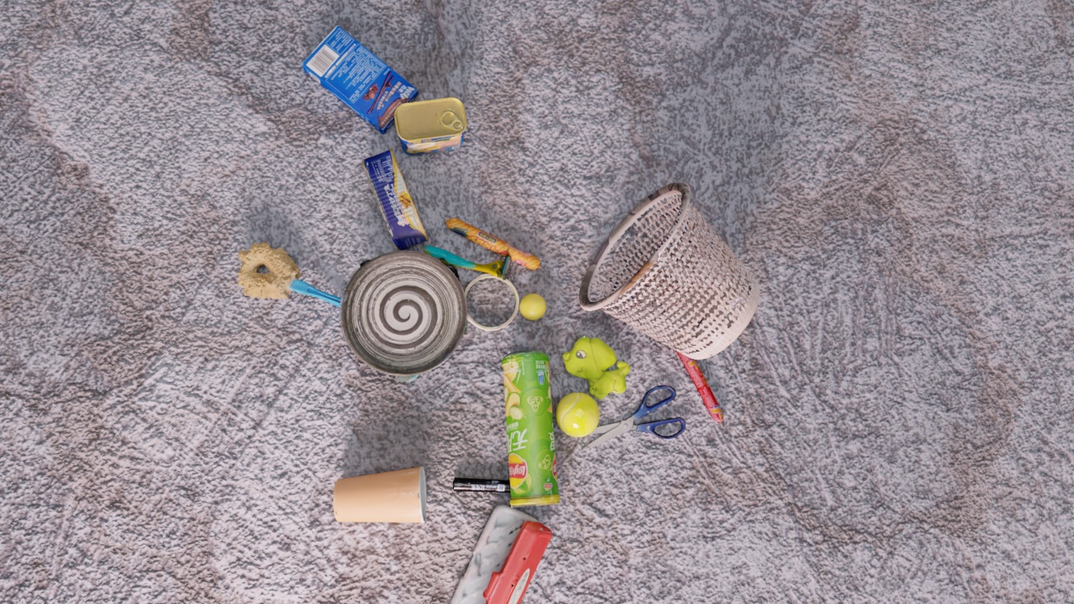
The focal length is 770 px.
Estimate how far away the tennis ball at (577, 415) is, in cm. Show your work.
Edge pixels: (577, 392), (577, 437)
Physical span across the view ≈ 6.7 cm
Apparent span = 437 - 392 = 45 px
Distance = focal length * physical span / apparent span = 770 * 6.7 / 45 = 114.6 cm
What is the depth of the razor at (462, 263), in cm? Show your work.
Edge pixels: (424, 251), (509, 264)
Physical span across the view ≈ 12.9 cm
Apparent span = sqrt((509 - 424)^2 + (264 - 251)^2) = 86 px
Distance = focal length * physical span / apparent span = 770 * 12.9 / 86 = 115.5 cm
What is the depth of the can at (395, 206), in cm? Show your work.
Edge pixels: (378, 153), (413, 245)
Physical span across the view ≈ 14.5 cm
Apparent span = sqrt((413 - 378)^2 + (245 - 153)^2) = 98 px
Distance = focal length * physical span / apparent span = 770 * 14.5 / 98 = 113.9 cm
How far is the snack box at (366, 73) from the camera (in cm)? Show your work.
Edge pixels: (311, 53), (393, 120)
Physical span across the view ≈ 16.1 cm
Apparent span = sqrt((393 - 311)^2 + (120 - 53)^2) = 106 px
Distance = focal length * physical span / apparent span = 770 * 16.1 / 106 = 117.0 cm
